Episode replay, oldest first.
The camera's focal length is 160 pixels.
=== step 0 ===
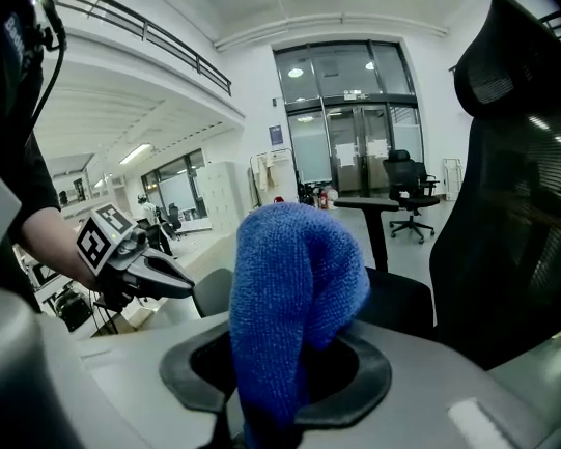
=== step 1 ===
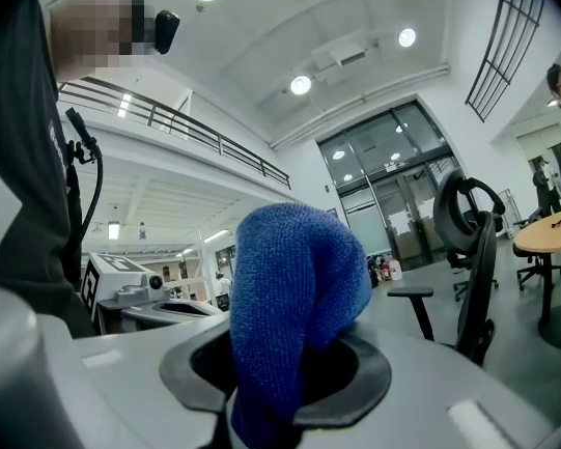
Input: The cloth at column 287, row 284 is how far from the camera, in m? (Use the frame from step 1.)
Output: 0.06 m.
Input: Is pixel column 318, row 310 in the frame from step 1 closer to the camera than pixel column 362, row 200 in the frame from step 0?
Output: Yes.
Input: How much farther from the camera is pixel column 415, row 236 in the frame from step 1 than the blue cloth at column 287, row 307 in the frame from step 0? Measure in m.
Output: 3.19 m.
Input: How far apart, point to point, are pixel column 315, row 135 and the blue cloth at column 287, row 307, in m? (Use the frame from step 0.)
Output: 4.32 m.
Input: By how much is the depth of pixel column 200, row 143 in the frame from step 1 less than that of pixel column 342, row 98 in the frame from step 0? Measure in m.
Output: 0.78 m.
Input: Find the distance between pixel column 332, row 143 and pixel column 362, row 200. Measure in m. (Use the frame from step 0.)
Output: 3.73 m.
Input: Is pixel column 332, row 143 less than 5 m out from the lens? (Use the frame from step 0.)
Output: Yes.
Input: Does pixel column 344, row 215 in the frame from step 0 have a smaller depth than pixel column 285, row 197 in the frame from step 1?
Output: Yes.
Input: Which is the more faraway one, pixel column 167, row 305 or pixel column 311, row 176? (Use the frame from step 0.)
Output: Pixel column 311, row 176.
